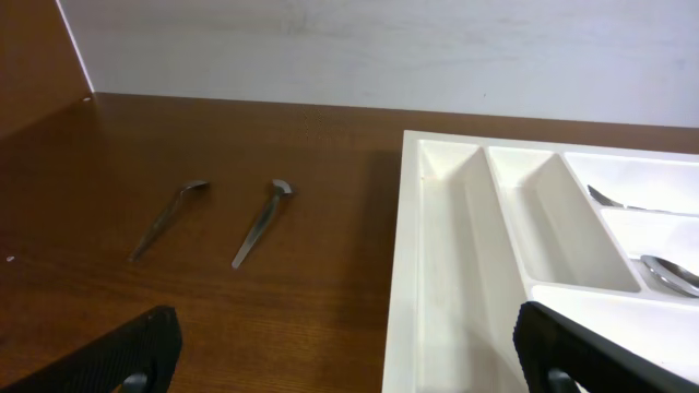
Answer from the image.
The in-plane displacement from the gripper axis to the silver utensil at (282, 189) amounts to 8.0 cm to the left and 10.1 cm down.
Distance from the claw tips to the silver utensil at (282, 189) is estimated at 33.0 cm.
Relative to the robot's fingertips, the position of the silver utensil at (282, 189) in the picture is higher.
